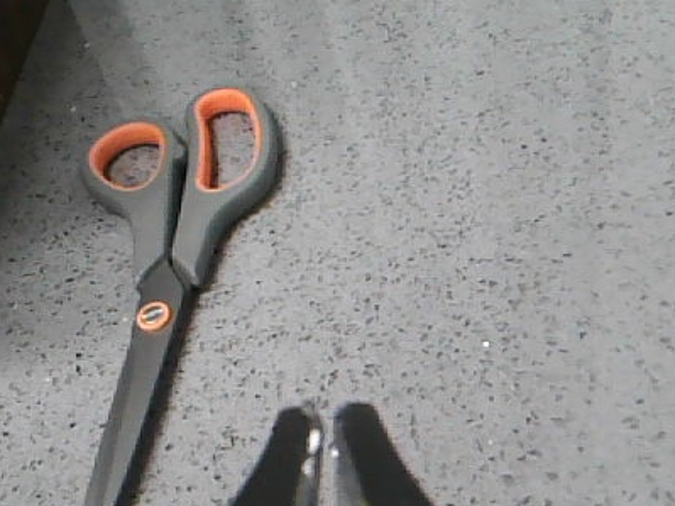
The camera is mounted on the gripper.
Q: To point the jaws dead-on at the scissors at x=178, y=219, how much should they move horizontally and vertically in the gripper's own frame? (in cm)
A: 5.1 cm left, 2.7 cm down.
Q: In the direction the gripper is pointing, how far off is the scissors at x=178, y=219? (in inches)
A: 7.2 in.
